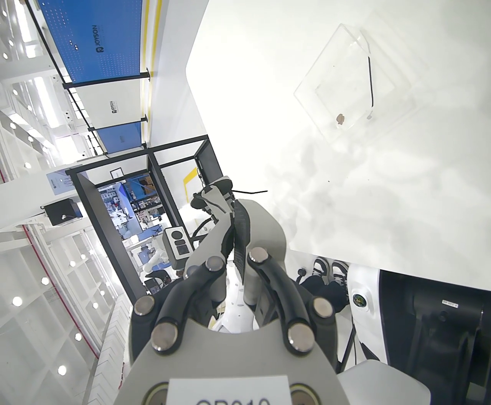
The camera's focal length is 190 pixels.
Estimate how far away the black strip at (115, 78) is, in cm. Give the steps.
Real size ≈ 124.0 cm
Edges: (63, 86), (149, 74)
Size in pixels = √((149 - 63)² + (86 - 74)²) = 87 px
Distance = focal length × real size / size in pixels = 190 × 124.0 / 87 = 270.8 cm
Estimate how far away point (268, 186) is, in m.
0.468
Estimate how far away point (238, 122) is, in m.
0.471
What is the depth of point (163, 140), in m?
3.740
